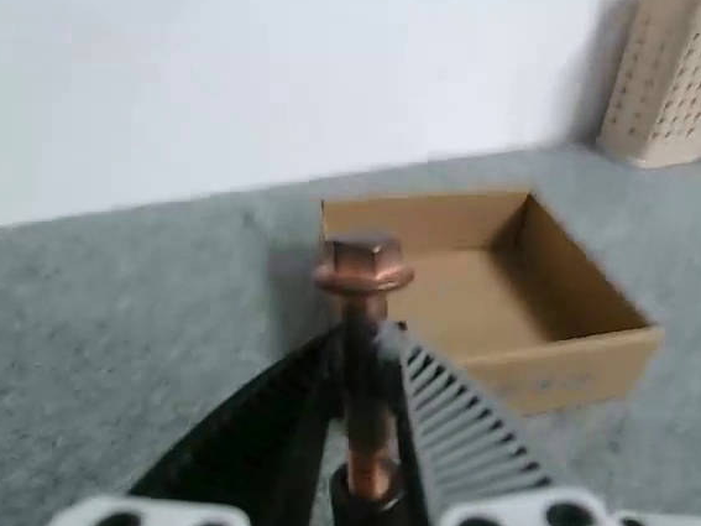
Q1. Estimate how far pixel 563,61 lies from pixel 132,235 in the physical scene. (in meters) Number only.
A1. 0.444

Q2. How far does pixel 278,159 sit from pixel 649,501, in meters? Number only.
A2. 0.359

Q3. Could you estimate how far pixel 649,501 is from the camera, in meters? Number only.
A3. 0.262

